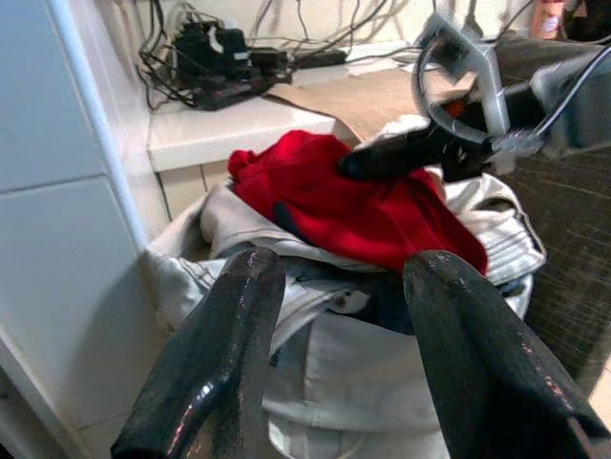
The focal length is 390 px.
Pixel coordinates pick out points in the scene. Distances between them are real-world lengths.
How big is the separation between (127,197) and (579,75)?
345 mm

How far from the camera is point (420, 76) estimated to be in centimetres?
26.2

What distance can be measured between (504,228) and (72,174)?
37.6cm

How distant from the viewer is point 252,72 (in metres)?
0.805

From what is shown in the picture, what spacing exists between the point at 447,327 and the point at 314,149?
1.056 feet

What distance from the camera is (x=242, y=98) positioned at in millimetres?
756

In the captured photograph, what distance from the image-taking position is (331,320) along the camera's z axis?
0.331m

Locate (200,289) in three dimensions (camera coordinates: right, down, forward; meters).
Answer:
(-0.085, 0.046, 0.302)

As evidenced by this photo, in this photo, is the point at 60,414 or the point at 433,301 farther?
the point at 60,414

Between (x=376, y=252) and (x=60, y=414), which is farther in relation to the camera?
(x=60, y=414)

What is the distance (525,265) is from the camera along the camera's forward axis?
0.347 meters

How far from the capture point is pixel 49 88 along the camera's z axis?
10.80 inches

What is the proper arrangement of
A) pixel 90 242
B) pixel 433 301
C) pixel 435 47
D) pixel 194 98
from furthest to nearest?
pixel 194 98
pixel 90 242
pixel 435 47
pixel 433 301

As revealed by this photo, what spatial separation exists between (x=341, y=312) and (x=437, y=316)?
0.834 ft

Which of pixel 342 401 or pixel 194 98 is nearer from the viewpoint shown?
pixel 342 401

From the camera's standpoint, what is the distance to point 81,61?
0.908 ft

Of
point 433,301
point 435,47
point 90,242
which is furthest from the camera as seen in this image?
point 90,242

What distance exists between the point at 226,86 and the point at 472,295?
2.531ft

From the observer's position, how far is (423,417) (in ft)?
1.238

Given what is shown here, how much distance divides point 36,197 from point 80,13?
0.478 ft

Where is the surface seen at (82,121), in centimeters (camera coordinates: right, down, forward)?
(-17.2, -8.2, 29.3)

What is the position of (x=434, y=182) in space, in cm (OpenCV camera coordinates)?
(11.1, -4.2, 34.2)

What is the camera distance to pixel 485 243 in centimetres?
35.3
